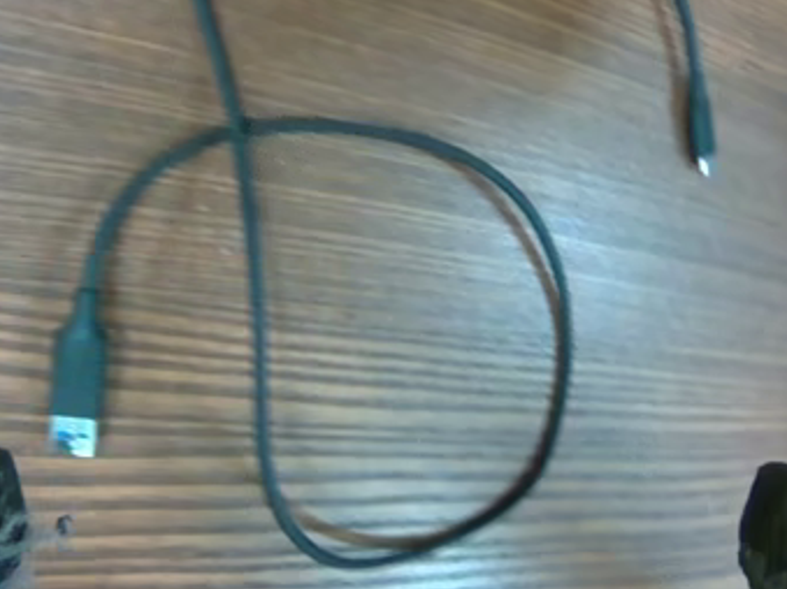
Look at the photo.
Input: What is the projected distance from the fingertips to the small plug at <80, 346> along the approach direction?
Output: About 10.3 centimeters
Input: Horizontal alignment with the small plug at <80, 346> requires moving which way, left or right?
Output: Left
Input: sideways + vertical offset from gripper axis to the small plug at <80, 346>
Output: Left by 8.7 centimeters and down by 5.0 centimeters
